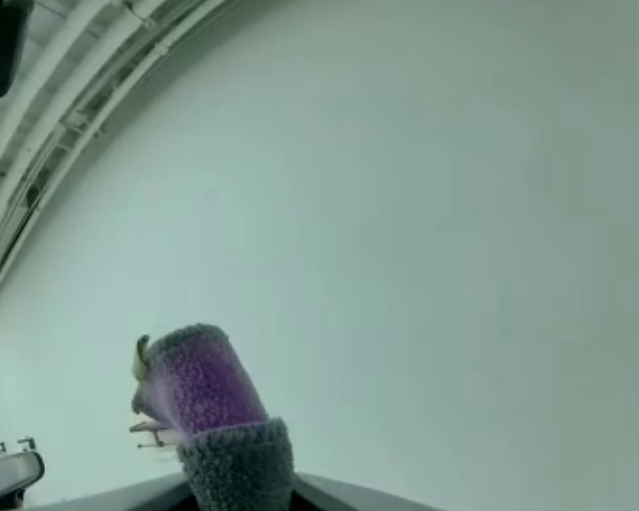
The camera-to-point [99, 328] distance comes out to 109.8 centimeters.
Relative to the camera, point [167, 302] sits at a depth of 99.2 centimeters.
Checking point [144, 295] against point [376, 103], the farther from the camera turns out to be point [144, 295].
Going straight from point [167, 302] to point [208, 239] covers 29.6 centimeters.
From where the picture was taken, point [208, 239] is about 98.6 centimeters away.
